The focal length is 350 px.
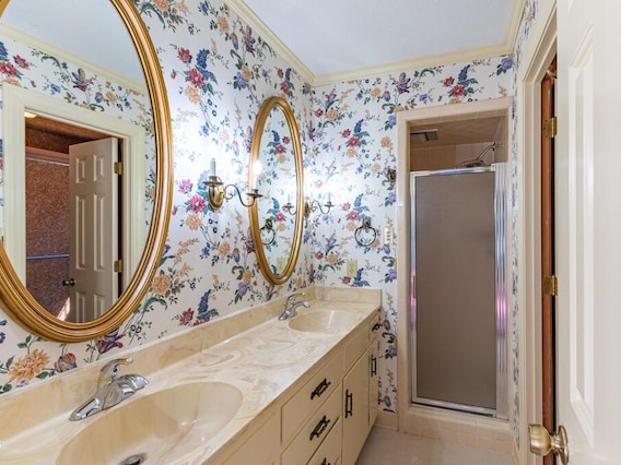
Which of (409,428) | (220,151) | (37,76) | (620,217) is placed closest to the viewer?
(620,217)

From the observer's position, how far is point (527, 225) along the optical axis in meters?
1.72

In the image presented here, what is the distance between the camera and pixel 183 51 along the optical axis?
4.74 ft

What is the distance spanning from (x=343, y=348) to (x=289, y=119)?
1.49 m

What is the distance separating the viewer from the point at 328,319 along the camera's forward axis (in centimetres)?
228

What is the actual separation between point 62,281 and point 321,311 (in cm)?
155

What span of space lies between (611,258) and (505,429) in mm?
2402

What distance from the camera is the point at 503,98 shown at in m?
2.18

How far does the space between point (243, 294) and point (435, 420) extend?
1.66 metres

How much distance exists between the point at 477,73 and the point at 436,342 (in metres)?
1.90

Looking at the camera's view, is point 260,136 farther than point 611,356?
Yes

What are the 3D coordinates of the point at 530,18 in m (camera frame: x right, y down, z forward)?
(1.02, -0.99, 1.59)

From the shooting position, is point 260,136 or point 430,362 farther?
point 430,362

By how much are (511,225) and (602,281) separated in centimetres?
186

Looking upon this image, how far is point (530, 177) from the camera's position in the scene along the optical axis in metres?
1.70

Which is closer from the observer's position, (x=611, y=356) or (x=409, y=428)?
(x=611, y=356)

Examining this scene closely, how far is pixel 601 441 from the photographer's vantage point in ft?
1.47

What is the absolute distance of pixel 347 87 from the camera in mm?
2574

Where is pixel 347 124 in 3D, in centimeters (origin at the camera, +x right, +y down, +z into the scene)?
(27, -80, 258)

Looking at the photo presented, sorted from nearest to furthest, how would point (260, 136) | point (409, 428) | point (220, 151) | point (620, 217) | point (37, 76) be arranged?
point (620, 217) → point (37, 76) → point (220, 151) → point (260, 136) → point (409, 428)

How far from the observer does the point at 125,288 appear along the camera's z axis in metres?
1.19

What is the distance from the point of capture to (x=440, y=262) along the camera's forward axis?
8.41ft

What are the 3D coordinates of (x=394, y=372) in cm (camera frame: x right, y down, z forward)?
(60, 100, 247)
